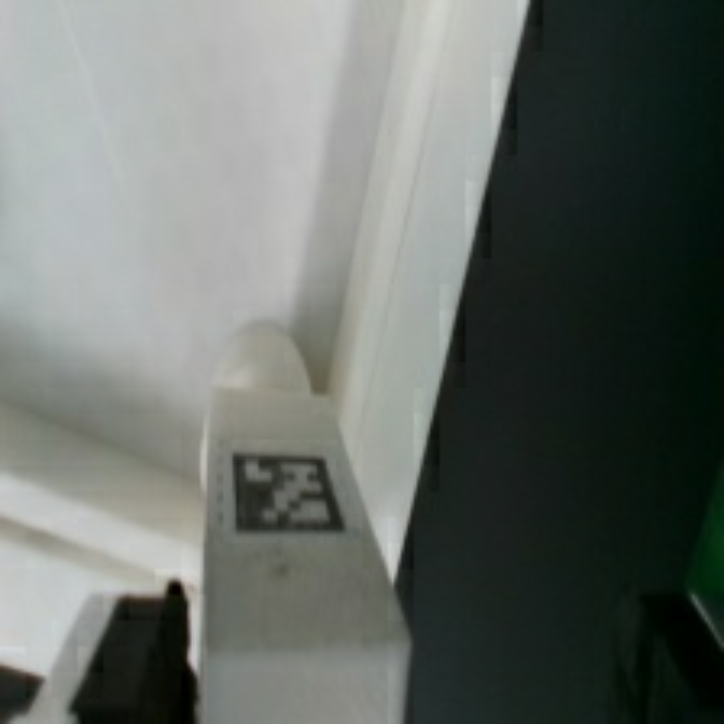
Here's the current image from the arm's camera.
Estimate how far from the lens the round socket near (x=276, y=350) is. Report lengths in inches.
6.2 in
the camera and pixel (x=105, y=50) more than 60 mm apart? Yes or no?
yes
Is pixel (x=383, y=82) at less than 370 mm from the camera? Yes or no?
yes
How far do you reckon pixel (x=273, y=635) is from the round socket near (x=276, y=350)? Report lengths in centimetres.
8.0 cm
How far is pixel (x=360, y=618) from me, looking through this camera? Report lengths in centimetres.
8.9 cm
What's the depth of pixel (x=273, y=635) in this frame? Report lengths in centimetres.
8.3 cm
